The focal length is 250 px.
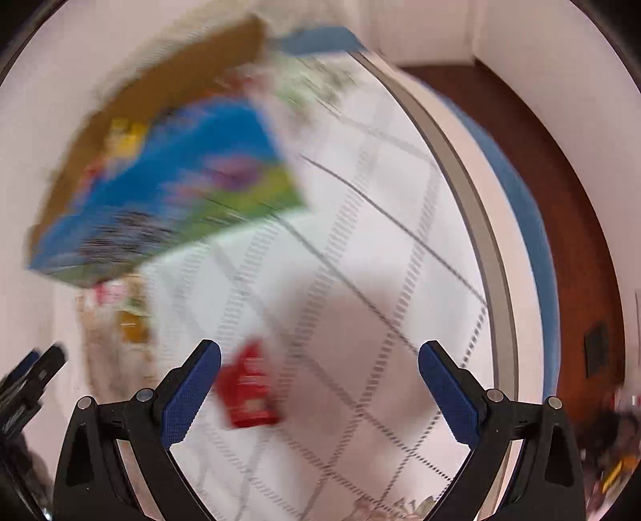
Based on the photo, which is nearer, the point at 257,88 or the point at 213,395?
the point at 213,395

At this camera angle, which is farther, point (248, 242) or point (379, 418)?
point (248, 242)

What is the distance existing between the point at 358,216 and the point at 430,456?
0.195 meters

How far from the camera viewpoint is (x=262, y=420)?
0.524ft

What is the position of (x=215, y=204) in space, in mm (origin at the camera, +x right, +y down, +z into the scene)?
(-69, -46, 150)

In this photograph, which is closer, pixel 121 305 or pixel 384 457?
pixel 384 457

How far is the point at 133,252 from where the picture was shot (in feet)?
0.581

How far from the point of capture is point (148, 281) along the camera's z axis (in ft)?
0.728

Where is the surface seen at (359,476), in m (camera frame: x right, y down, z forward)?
(0.031, 0.155, 0.141)

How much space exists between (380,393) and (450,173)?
0.175m

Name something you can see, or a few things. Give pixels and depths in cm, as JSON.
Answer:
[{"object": "box", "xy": [172, 188], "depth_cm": 12.1}, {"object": "red packet", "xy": [247, 388], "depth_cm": 16.8}]

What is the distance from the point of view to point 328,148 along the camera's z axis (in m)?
0.201

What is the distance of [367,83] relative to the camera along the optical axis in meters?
0.225

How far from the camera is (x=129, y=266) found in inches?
7.84

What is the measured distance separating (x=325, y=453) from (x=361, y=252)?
15.7 centimetres

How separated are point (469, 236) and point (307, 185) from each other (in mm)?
136

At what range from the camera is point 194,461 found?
0.583 ft

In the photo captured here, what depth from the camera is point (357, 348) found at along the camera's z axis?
0.165 m
